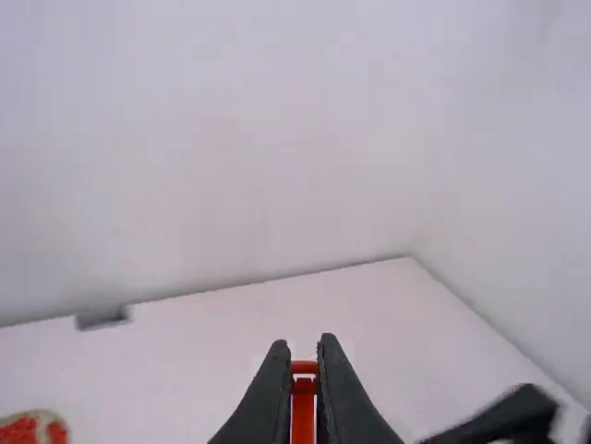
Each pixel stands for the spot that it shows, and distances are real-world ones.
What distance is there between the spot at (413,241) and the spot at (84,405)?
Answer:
About 85.0 centimetres.
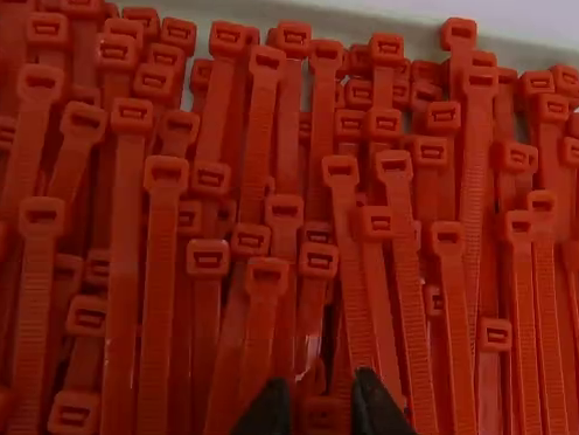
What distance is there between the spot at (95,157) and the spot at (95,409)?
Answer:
About 5.5 centimetres.
